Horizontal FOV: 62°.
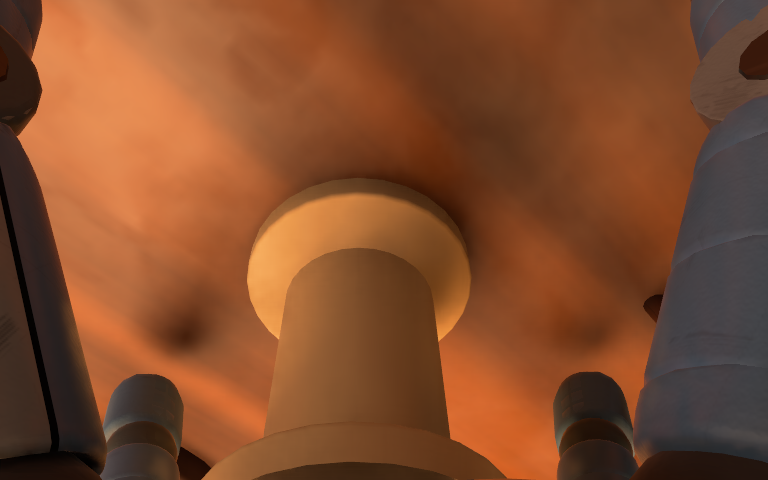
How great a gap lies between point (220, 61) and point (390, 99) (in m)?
0.043

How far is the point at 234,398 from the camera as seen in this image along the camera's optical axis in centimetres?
22.6

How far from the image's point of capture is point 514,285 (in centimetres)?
19.8

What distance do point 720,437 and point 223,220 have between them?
151mm

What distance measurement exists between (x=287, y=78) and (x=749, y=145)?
4.52 inches

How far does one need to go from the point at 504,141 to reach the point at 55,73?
0.114 metres

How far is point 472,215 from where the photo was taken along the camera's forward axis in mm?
183

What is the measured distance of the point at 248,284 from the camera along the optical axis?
18.5 centimetres

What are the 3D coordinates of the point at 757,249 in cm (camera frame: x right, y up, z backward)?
(3.4, -0.1, -5.8)

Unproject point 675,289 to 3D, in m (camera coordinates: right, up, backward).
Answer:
(0.029, -0.005, -0.064)

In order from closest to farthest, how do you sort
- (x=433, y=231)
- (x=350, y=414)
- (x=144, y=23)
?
(x=350, y=414) → (x=144, y=23) → (x=433, y=231)

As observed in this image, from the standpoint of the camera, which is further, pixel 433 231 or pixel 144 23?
pixel 433 231

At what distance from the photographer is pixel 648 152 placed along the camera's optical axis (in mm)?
172

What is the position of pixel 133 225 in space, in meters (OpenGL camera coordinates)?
(-0.072, 0.004, -0.182)

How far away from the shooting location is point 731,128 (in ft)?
0.229

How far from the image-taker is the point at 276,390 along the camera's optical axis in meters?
0.142

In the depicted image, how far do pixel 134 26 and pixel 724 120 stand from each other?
13.0cm

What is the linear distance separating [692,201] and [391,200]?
0.342ft

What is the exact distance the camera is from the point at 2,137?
68 millimetres

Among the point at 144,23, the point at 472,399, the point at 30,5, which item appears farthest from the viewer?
the point at 472,399

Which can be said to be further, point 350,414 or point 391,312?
point 391,312

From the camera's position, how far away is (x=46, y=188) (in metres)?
0.175

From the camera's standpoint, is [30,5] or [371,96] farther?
[371,96]
